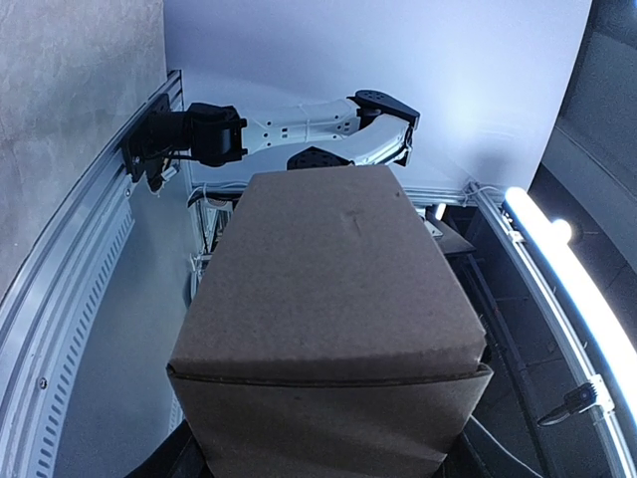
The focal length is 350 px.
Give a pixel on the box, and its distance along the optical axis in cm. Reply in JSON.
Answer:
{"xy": [329, 300], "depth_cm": 6.8}

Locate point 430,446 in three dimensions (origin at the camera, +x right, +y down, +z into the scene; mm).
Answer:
(26, 48, 69)

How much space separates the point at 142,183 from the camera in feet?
1.572

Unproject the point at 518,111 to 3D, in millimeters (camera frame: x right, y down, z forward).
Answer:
(493, -320, 738)

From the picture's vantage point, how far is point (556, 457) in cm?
203.9

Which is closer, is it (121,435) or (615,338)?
(121,435)

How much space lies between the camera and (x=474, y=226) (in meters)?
3.581

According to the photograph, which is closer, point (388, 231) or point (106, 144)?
point (388, 231)

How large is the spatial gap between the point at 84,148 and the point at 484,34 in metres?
0.754

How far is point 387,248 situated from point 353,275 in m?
0.014

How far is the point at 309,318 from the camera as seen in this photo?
64 millimetres

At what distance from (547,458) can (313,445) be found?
3.210 meters

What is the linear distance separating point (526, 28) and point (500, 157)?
349 millimetres

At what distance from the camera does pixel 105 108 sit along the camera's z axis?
0.341 metres

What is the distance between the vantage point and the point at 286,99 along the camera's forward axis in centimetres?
68.6

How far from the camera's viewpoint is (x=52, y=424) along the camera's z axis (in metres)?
0.216

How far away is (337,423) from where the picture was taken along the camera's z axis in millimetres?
62
